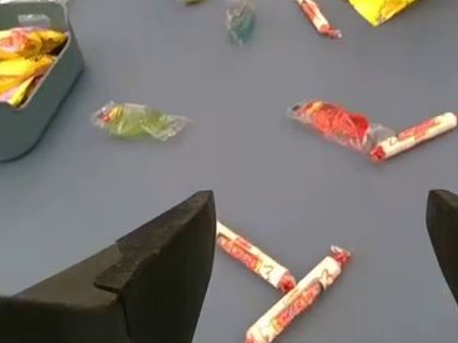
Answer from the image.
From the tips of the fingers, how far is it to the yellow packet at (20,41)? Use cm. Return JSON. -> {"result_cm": 34.4}
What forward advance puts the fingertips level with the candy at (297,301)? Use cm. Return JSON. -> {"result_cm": 8.3}
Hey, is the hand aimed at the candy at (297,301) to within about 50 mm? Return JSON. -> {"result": false}
